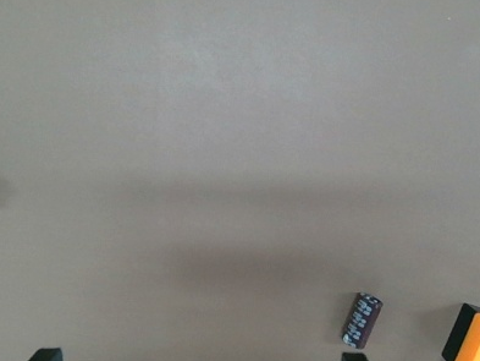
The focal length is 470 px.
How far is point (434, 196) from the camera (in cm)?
56.1
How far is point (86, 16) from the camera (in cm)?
53.3
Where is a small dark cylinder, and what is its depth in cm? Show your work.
Pixel: (364, 320)
Edges: (349, 346), (371, 295)
Apparent span = sqrt((371 - 349)^2 + (346 - 295)^2) = 56 px
True span: about 6.6 cm
Depth = focal length * true span / apparent span = 470 * 6.6 / 56 = 55.4 cm
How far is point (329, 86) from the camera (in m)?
0.542
